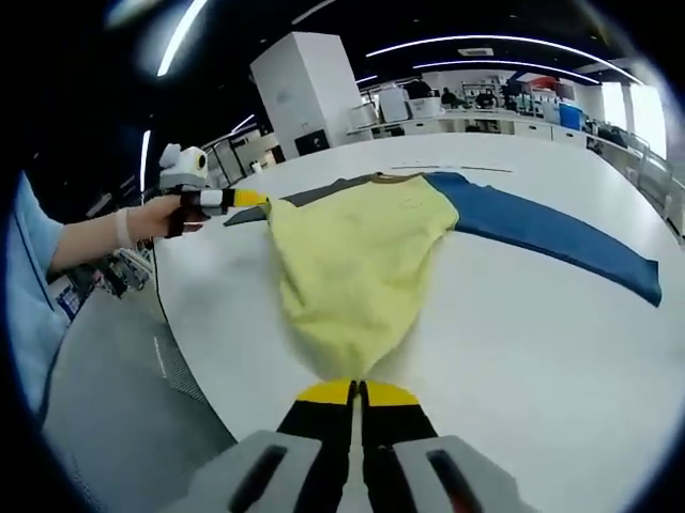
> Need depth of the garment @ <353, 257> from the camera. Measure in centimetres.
About 21.7 cm.
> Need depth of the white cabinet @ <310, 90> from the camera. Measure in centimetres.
About 203.9 cm.
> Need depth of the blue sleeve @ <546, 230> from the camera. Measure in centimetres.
About 19.3 cm.
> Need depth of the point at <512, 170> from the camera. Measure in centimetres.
About 35.3 cm.
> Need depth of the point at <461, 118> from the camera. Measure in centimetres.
About 166.2 cm.
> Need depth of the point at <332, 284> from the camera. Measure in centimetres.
About 18.2 cm.
